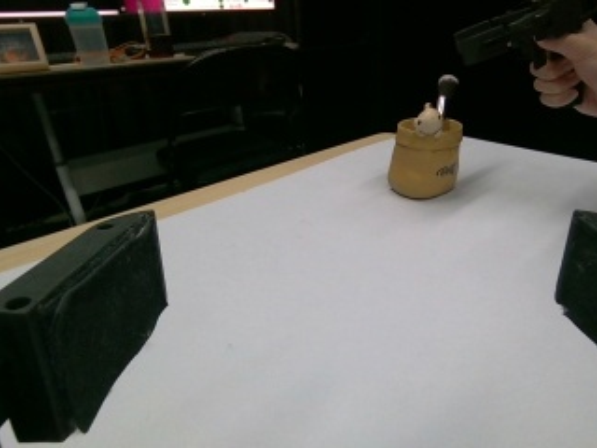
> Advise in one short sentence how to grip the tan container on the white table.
Grip it gently around its sides and keep it upright so that nothing inside falls out.
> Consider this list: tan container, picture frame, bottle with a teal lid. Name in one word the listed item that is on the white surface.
Container
> How far from the camera would you say point x=6, y=172 is, in m? Just the number.
1.739
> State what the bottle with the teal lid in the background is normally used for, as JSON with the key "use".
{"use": "holding drinks"}
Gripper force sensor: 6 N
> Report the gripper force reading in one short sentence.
The gripper force reading is 6 N.
